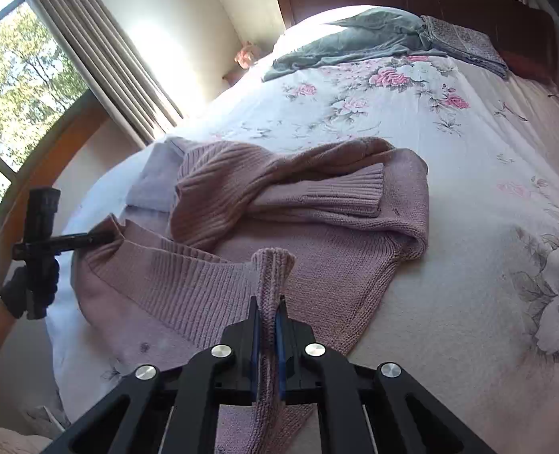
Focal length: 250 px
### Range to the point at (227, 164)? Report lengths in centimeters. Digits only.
27.7

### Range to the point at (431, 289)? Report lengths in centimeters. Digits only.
15.9

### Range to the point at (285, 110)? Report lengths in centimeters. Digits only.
72.5

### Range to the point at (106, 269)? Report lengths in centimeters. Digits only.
26.9

